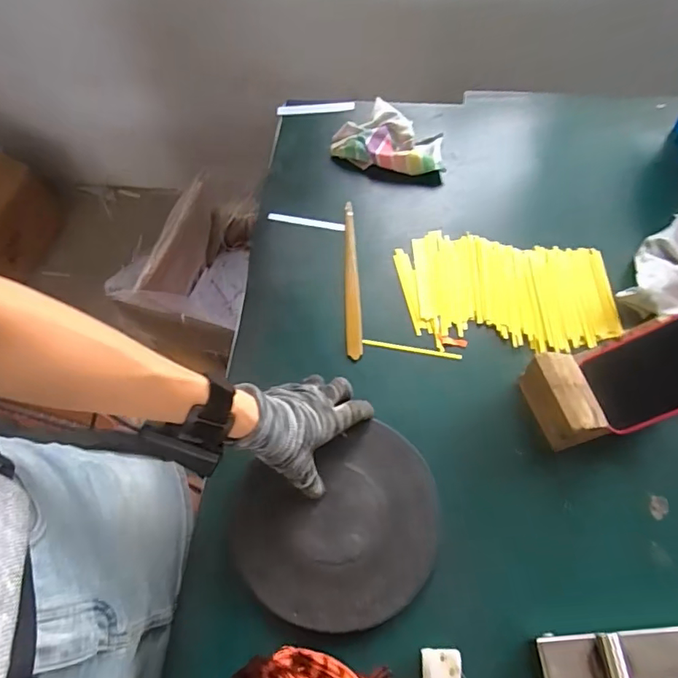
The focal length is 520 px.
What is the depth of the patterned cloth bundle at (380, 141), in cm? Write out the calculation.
Endpoints: (342, 125), (443, 169)
Physical size ≈ 14.7 cm
Apparent size = √((443 − 342)² + (169 − 125)²) = 110 px
Depth = focal length × physical size / apparent size = 520 × 14.7 / 110 = 69.5 cm
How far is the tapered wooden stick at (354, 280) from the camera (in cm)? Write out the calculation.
Endpoints: (350, 202), (354, 360)
Physical size ≈ 18.9 cm
Apparent size = √((354 − 350)² + (360 − 202)²) = 158 px
Depth = focal length × physical size / apparent size = 520 × 18.9 / 158 = 62.2 cm
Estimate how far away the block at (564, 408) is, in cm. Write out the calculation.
Endpoints: (536, 354), (582, 443)
Physical size ≈ 9.9 cm
Apparent size = √((582 − 536)² + (443 − 354)²) = 100 px
Depth = focal length × physical size / apparent size = 520 × 9.9 / 100 = 51.5 cm
